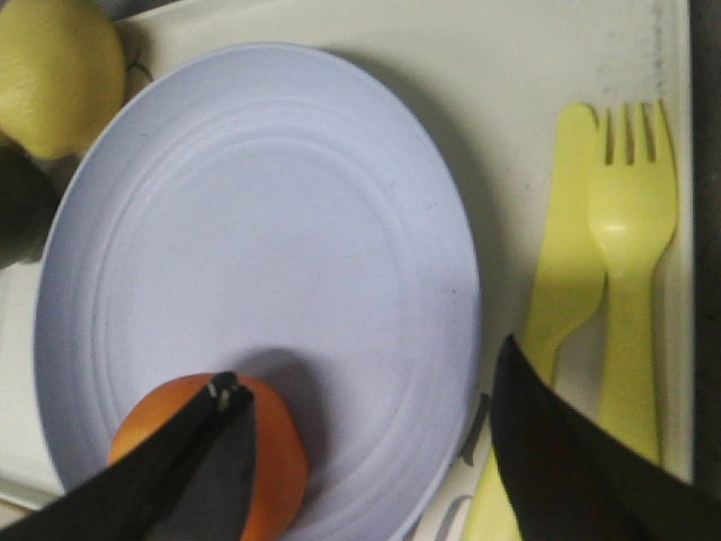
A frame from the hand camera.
The spot at [667, 114] is how far from the camera? Give it in cm. Roughly is fine. Digits only.
=> 17
The spot at [28, 316] is how far from the camera? Give it in cm. Roughly is fine. Digits only.
=> 31
The spot at [441, 373] is how far from the camera? Give it in cm. Roughly is fine. Digits only.
=> 20
The spot at [376, 180] is how far from the camera? Give it in cm. Roughly is fine. Digits only.
=> 22
The spot at [477, 280] is how far from the camera? Give it in cm. Roughly is fine. Digits only.
=> 19
